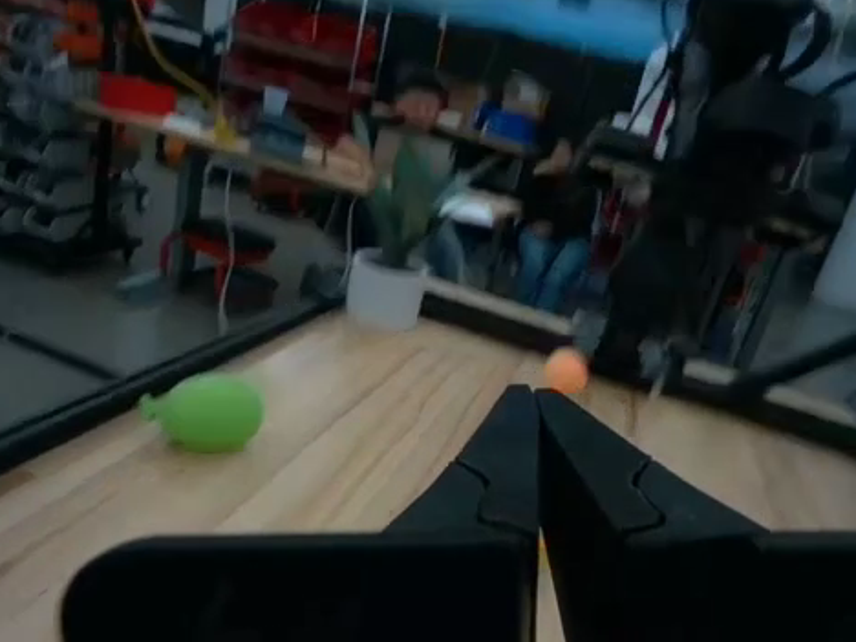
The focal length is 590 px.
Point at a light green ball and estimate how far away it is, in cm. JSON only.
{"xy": [207, 412], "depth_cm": 41.9}
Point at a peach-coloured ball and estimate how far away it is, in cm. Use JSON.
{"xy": [564, 370], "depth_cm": 66.3}
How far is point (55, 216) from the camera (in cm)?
267.3
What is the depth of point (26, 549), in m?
0.312
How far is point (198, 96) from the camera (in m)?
2.711
